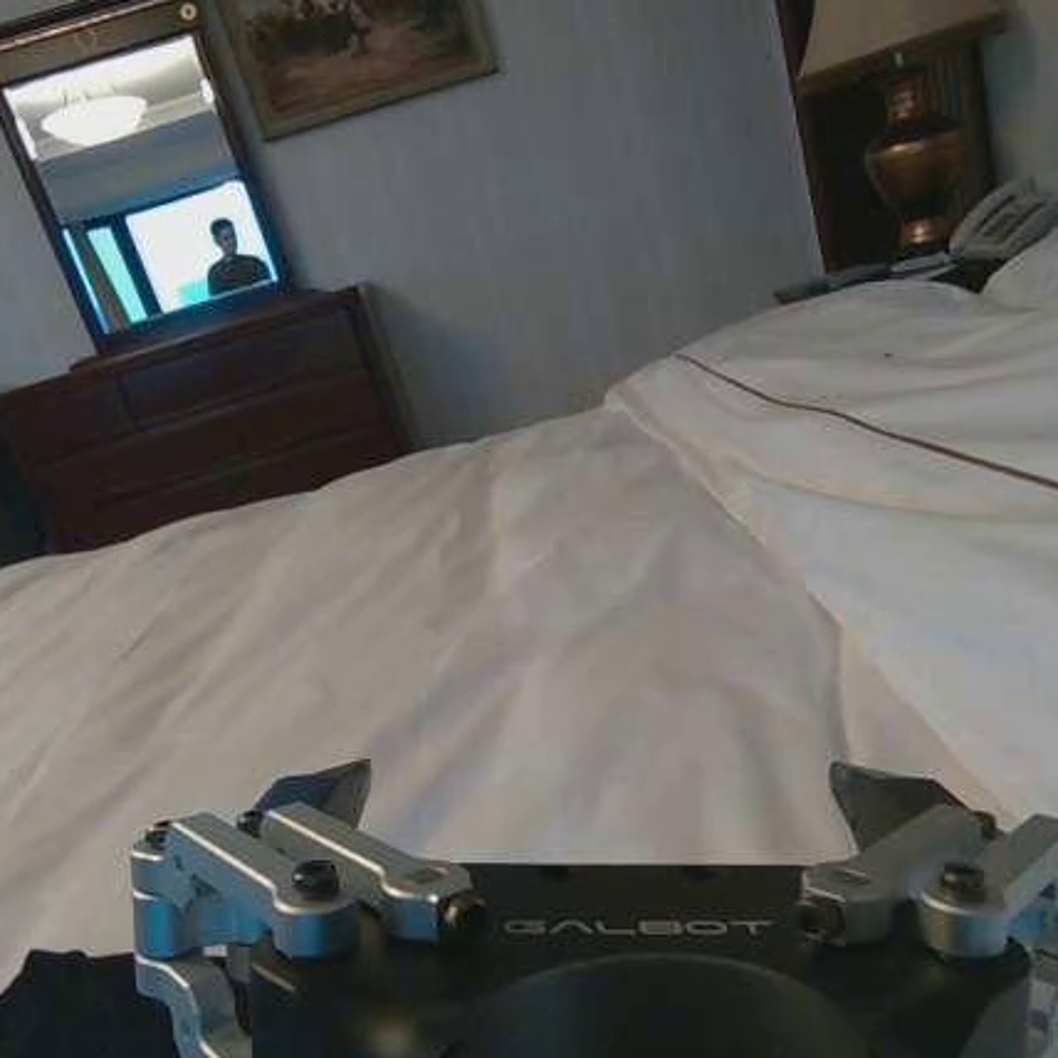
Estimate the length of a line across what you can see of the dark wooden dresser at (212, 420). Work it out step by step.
True size ≈ 112.1 cm
Edge pixels: (26, 481), (383, 366)
Apparent size = √((383 − 26)² + (481 − 366)²) = 375 px
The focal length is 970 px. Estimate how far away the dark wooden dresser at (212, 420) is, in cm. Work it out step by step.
Distance = focal length × true size / apparent size = 970 × 112.1 / 375 = 290.0 cm
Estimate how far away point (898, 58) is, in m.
1.997
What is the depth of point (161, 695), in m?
0.825
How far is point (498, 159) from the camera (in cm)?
323.0
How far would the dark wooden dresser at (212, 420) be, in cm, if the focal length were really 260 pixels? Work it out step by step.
Distance = focal length × true size / apparent size = 260 × 112.1 / 375 = 77.7 cm
